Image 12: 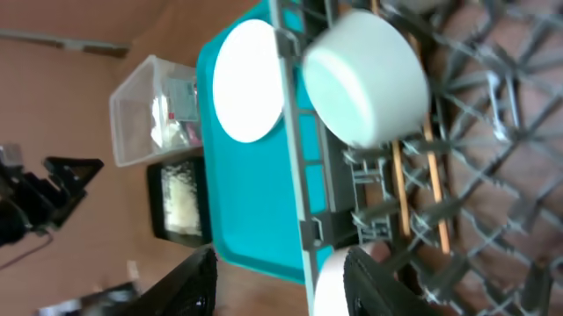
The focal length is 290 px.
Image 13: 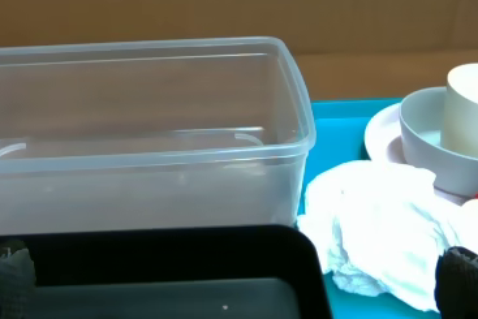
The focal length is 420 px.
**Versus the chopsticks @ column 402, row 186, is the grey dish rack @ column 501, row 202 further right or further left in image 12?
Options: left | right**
right

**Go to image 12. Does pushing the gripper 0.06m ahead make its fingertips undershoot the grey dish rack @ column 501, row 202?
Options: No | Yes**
Yes

